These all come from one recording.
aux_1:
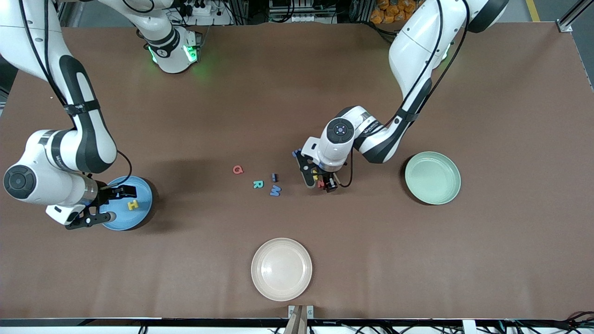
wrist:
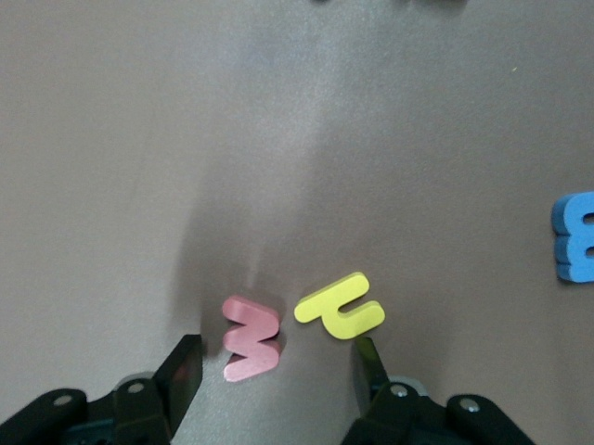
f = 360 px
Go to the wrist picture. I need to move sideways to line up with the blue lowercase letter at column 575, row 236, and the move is 12 centimeters right.
